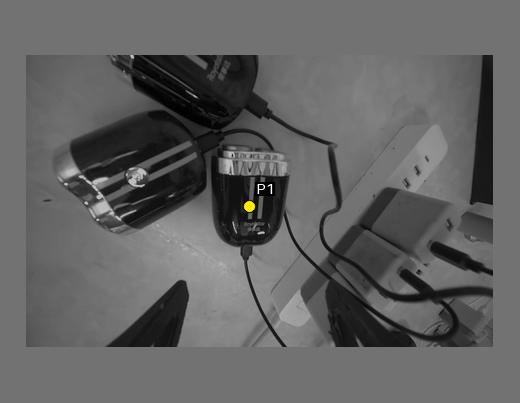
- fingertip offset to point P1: left: 5 millimeters, up: 35 millimeters, forward: 29 millimeters
